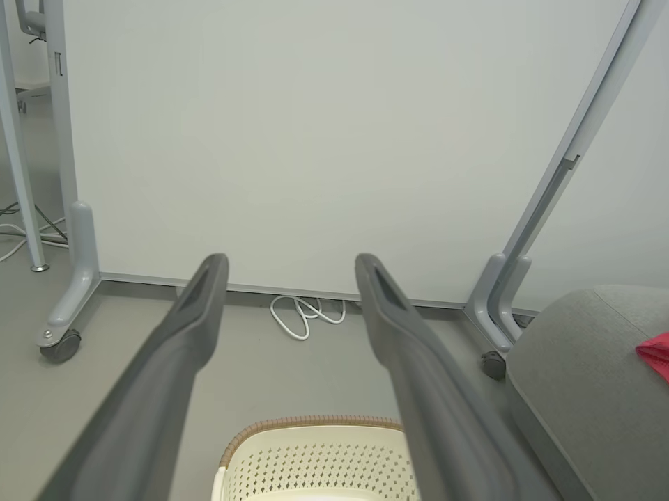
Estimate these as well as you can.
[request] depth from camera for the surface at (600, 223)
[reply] It's roughly 88.0 cm from the lens.
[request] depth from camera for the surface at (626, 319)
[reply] It's roughly 53.0 cm from the lens.
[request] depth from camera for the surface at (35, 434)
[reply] It's roughly 47.2 cm from the lens.
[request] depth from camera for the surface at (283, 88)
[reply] It's roughly 58.4 cm from the lens.
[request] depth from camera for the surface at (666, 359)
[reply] It's roughly 45.5 cm from the lens.
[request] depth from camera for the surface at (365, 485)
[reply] It's roughly 51.8 cm from the lens.
